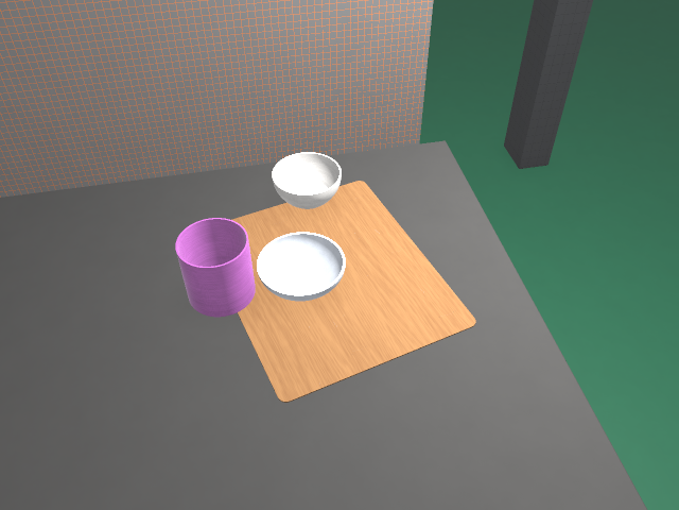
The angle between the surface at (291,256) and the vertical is 50°.
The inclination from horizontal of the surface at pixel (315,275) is 0°.
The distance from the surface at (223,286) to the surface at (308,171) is 35.3 centimetres.
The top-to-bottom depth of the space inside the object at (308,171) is 4.8 centimetres.
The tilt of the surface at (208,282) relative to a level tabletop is 90°.
